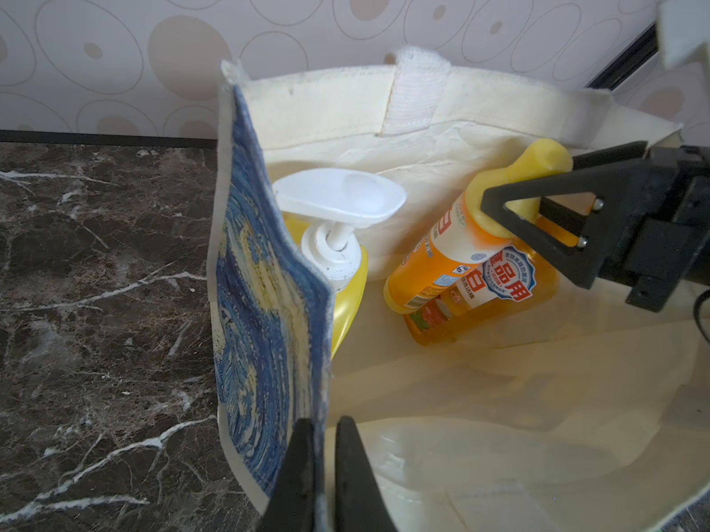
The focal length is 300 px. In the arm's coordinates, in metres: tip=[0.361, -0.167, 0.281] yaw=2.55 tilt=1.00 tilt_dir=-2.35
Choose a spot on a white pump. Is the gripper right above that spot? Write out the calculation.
White pump: pixel (352, 198)
Where the gripper would land: (253, 440)
Error right in the picture ~ 0.008 m
Error up in the picture ~ 0.078 m
Picture right, in the arm's axes = (cos(yaw), sin(yaw)) = (cos(2.55), sin(2.55)) = (-0.830, 0.558)
Picture up, in the arm's axes = (-sin(yaw), cos(yaw)) = (-0.558, -0.830)
Move = error right * picture right + error up * picture up = 0.008 * (-0.830, 0.558) + 0.078 * (-0.558, -0.830) = (-0.050, -0.060) m
Target = tip + move = (0.361, -0.167) + (-0.050, -0.060) = (0.311, -0.227) m
Length of the move = sqrt((-0.050)**2 + (-0.060)**2) = 0.078 m
Lined up (within 0.02 m)? 0.078 >= 0.02, so no
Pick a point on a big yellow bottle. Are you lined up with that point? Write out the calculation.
Big yellow bottle: pixel (467, 237)
Where the gripper would land: (253, 440)
Error right in the picture ~ 0.133 m
Error up in the picture ~ 0.128 m
Picture right, in the arm's axes = (cos(yaw), sin(yaw)) = (cos(2.55), sin(2.55)) = (-0.830, 0.558)
Picture up, in the arm's axes = (-sin(yaw), cos(yaw)) = (-0.558, -0.830)
Move = error right * picture right + error up * picture up = 0.133 * (-0.830, 0.558) + 0.128 * (-0.558, -0.830) = (-0.182, -0.032) m
Target = tip + move = (0.361, -0.167) + (-0.182, -0.032) = (0.179, -0.199) m
Length of the move = sqrt((-0.182)**2 + (-0.032)**2) = 0.185 m
Lined up (within 0.02 m)? 0.185 >= 0.02, so no
